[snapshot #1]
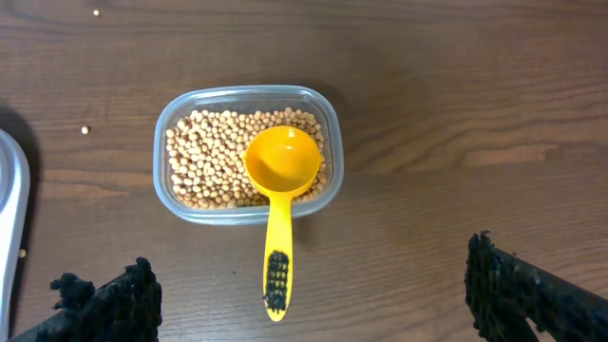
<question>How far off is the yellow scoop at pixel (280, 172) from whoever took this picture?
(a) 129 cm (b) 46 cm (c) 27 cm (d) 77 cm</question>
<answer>c</answer>
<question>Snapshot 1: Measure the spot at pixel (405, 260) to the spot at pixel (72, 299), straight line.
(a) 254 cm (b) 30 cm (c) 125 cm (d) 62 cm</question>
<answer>b</answer>
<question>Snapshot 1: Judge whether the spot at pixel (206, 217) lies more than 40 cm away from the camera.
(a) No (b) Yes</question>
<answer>a</answer>
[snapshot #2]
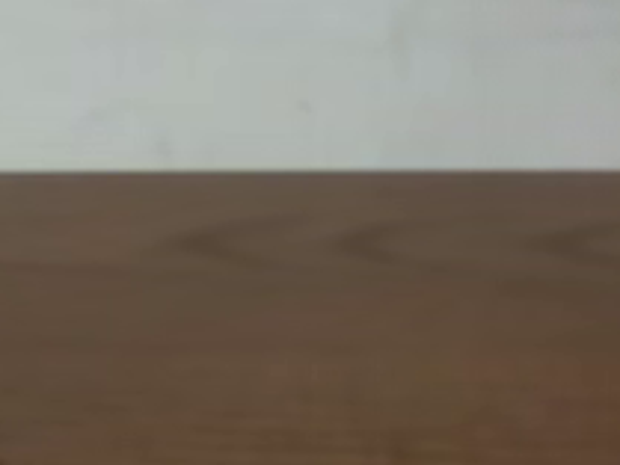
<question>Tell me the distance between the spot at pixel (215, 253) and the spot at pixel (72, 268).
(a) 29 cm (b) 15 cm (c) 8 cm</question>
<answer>c</answer>
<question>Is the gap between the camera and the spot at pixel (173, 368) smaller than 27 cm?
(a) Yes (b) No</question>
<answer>b</answer>
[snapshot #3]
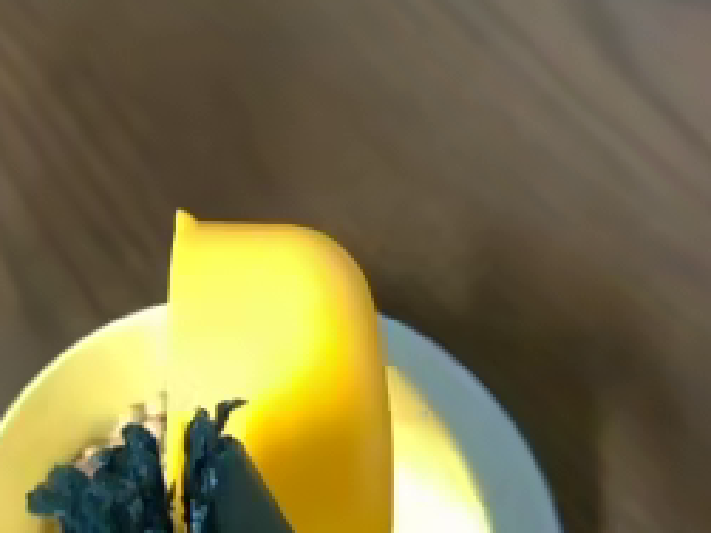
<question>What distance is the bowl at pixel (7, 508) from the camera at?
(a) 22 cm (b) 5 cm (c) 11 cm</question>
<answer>a</answer>
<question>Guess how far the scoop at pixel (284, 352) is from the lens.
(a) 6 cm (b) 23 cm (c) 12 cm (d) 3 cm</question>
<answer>c</answer>
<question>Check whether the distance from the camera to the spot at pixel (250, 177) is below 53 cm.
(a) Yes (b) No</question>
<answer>a</answer>
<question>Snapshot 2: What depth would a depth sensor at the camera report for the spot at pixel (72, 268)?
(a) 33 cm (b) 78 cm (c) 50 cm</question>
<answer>c</answer>
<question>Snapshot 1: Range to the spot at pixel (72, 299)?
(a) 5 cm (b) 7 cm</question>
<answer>b</answer>
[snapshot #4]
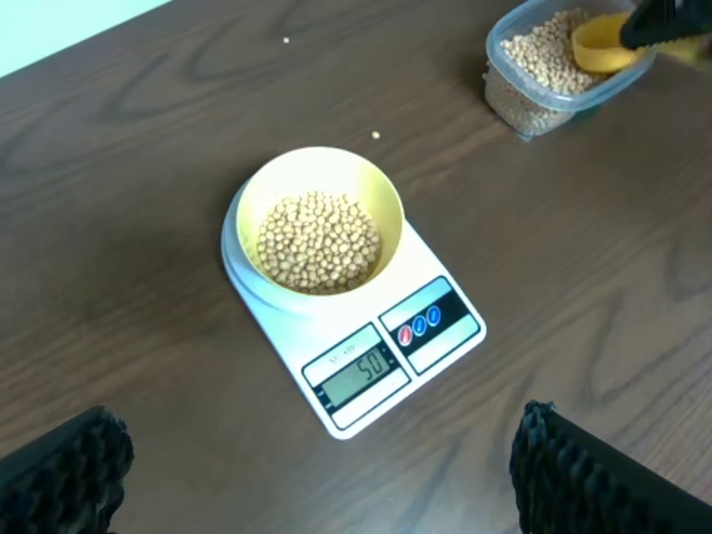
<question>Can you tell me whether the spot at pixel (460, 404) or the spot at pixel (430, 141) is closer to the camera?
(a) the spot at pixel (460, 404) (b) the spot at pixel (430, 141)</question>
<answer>a</answer>
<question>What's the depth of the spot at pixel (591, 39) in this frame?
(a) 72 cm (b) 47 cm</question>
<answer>b</answer>
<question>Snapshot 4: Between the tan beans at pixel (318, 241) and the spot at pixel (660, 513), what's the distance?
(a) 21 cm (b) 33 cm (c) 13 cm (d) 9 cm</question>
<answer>b</answer>
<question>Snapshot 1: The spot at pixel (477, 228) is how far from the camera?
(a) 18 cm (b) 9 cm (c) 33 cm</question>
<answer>c</answer>
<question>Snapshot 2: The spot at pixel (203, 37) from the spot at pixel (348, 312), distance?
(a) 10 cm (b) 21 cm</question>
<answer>b</answer>
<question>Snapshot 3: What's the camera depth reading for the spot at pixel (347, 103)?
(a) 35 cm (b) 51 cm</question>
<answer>a</answer>
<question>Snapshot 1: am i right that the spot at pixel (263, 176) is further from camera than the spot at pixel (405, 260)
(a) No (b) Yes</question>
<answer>a</answer>
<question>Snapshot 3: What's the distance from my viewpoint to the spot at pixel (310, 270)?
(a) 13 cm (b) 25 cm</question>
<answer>a</answer>
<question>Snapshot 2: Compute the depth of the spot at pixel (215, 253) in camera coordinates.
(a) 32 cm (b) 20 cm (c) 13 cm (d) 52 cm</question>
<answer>d</answer>
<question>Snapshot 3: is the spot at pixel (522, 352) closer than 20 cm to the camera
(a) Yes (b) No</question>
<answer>b</answer>
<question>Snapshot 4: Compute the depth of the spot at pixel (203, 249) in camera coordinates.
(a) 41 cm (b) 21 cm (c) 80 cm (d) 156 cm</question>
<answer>a</answer>
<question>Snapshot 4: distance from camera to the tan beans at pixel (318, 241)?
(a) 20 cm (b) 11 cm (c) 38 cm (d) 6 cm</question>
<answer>c</answer>
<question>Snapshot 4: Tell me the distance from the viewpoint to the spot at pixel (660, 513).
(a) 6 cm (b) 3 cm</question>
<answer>a</answer>
